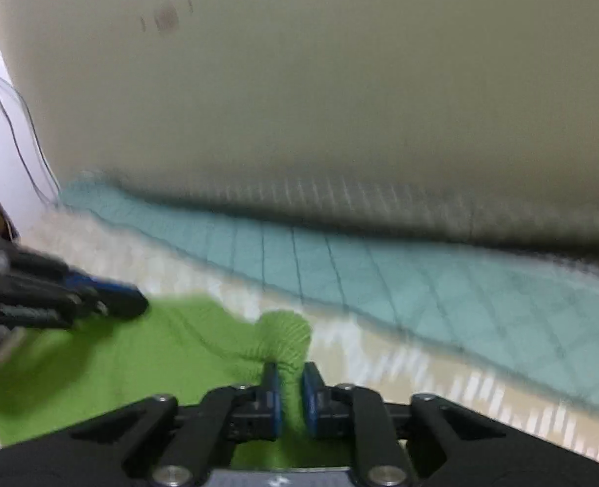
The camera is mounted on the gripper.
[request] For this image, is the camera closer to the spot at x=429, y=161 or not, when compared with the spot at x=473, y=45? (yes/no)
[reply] No.
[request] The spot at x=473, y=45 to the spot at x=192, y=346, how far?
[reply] Around 26.2 cm.
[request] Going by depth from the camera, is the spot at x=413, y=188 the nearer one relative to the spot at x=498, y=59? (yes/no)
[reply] No.
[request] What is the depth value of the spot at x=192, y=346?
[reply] Around 21.1 cm.
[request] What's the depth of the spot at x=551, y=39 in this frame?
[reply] Around 16.5 cm.
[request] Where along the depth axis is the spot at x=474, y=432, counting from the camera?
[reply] Around 7.1 cm.
